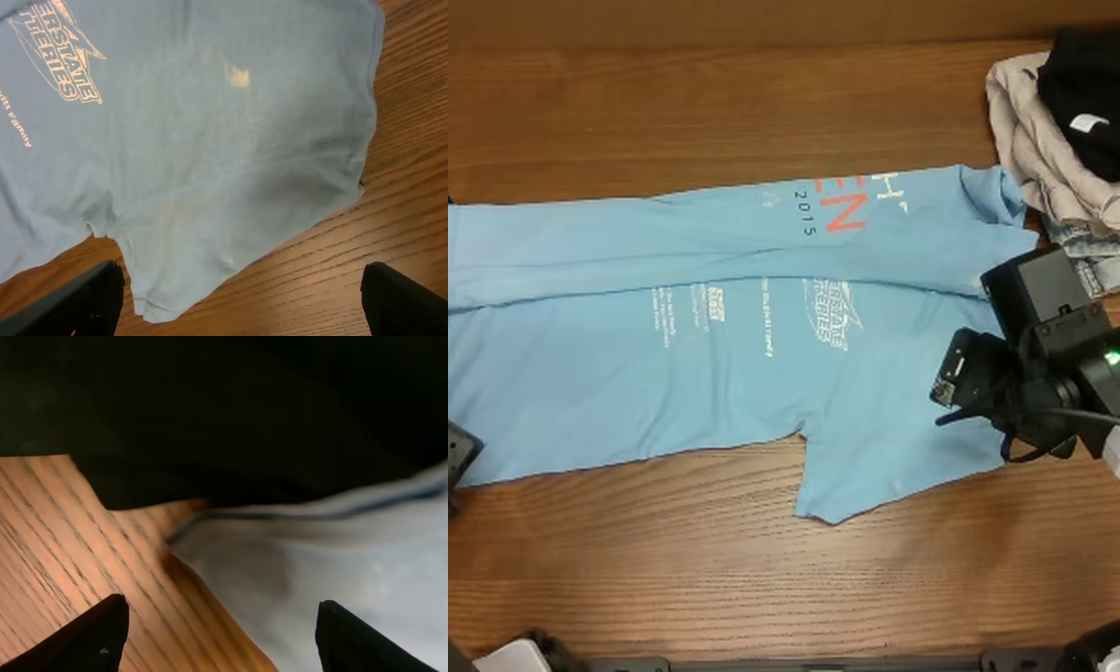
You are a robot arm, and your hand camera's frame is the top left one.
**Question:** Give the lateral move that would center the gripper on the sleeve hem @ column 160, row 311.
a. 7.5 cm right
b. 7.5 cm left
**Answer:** b. 7.5 cm left

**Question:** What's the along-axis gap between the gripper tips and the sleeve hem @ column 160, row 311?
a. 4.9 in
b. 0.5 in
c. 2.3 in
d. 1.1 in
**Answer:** a. 4.9 in

